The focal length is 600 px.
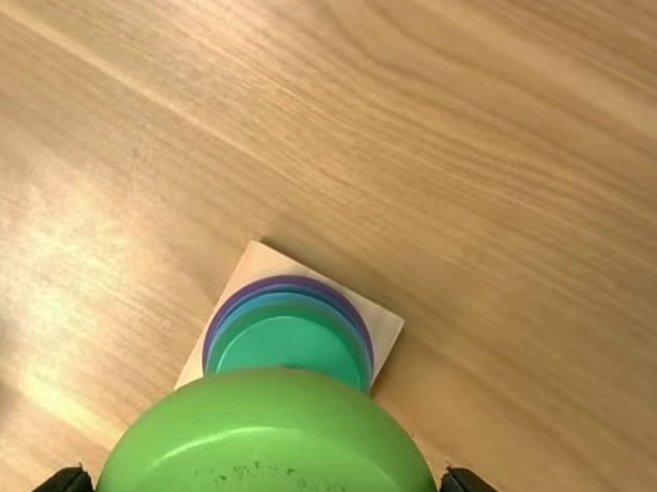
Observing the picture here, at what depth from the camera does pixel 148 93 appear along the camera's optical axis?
301 mm

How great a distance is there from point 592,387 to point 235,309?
191mm

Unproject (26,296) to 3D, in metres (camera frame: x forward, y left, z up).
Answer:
(0.295, 0.156, -0.026)

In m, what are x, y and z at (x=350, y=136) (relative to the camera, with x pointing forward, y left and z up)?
(0.307, -0.010, 0.054)

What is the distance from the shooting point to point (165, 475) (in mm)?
77

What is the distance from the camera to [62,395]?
295 millimetres

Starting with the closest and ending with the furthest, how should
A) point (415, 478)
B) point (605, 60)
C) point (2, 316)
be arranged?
point (415, 478) < point (2, 316) < point (605, 60)

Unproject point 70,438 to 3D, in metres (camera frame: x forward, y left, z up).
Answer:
(0.294, 0.134, -0.101)

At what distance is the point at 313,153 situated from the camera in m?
0.30

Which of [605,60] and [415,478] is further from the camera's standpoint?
[605,60]

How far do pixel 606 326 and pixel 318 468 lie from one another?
0.27 meters

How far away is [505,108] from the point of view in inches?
12.25

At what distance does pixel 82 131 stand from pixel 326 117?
0.408ft

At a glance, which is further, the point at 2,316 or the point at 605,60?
the point at 605,60

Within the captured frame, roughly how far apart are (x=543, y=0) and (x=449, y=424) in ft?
0.71

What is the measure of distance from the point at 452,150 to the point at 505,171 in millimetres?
28

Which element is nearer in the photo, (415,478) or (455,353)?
(415,478)

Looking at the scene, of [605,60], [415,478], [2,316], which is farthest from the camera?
[605,60]

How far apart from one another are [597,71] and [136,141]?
9.14 inches

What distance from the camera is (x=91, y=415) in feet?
0.97

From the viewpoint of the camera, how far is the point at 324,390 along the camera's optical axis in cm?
8.7

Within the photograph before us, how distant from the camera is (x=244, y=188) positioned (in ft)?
0.99

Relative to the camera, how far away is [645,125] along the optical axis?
1.033 ft
